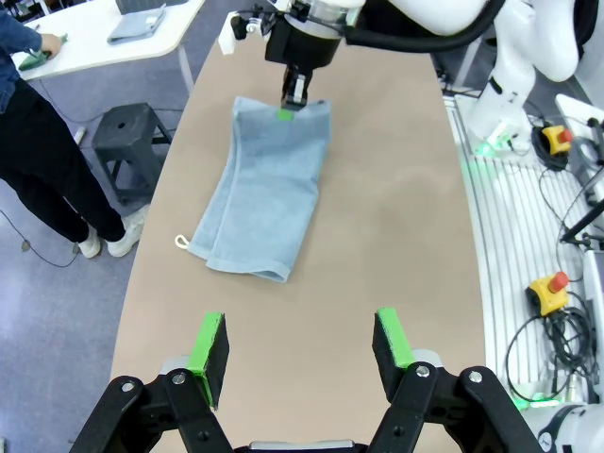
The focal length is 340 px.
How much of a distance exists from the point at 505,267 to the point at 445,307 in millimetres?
300

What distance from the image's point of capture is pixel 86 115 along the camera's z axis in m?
1.952

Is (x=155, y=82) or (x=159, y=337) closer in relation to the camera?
(x=159, y=337)

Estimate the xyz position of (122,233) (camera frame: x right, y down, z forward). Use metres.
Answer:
(-0.822, 0.002, 1.431)

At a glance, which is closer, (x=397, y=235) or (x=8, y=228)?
(x=397, y=235)

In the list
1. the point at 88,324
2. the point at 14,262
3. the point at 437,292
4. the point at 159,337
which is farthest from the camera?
the point at 14,262

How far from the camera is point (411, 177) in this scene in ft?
2.064

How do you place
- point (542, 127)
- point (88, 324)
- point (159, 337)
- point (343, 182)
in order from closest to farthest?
point (159, 337) < point (343, 182) < point (542, 127) < point (88, 324)

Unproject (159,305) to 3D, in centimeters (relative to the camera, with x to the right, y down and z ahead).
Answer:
(-23.1, 11.8, 51.8)

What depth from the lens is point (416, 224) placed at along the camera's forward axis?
1.920ft

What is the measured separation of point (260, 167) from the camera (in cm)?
63.0

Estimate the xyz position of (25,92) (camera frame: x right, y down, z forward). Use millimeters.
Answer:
(-794, -405, 695)

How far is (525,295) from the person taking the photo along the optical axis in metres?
0.665

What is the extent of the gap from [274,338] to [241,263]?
132mm

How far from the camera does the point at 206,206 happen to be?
59.9 centimetres

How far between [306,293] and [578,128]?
1086mm

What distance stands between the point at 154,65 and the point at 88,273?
63.00 inches

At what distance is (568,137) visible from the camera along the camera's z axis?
0.761 meters

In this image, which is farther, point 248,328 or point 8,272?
point 8,272

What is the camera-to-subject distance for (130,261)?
4.884 feet

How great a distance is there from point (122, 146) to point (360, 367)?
1307 millimetres

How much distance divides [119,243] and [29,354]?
2.605 feet

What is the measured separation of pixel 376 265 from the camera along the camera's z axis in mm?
551
